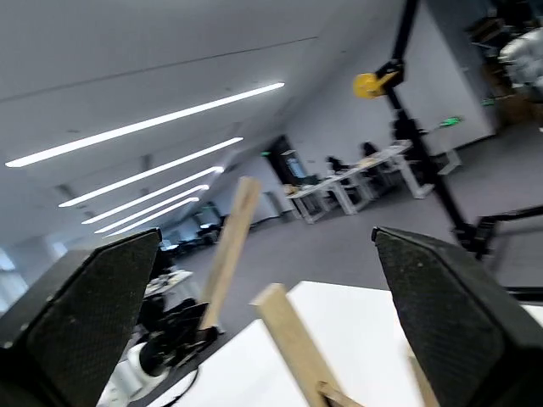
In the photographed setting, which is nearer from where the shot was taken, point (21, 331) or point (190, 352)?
point (21, 331)

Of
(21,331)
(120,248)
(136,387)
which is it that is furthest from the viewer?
(136,387)

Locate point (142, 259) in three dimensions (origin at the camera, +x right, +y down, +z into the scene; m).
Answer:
(-0.042, 0.013, 0.085)

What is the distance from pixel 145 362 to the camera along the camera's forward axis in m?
0.386

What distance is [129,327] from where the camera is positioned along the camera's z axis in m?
0.079

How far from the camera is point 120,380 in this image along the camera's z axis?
1.246 ft

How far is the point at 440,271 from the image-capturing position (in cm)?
6.2

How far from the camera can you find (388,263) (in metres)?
0.088

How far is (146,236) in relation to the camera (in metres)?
0.087

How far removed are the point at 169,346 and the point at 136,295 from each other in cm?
37.2

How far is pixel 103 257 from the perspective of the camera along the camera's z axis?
6.8 centimetres

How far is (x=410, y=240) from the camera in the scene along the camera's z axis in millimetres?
75

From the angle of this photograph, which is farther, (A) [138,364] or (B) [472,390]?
(A) [138,364]

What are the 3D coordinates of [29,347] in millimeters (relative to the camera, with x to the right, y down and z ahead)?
(-47, 25, 49)

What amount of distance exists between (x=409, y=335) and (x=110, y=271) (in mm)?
87

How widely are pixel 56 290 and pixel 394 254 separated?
9.2 centimetres

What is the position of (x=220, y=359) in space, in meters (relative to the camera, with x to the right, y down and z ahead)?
(-0.133, 0.380, 0.704)

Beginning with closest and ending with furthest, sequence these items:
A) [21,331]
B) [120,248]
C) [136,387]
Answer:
[21,331] < [120,248] < [136,387]

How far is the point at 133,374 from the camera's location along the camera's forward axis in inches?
15.06

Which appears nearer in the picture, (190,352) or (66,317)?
(66,317)

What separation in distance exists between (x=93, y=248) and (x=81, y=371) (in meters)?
0.029
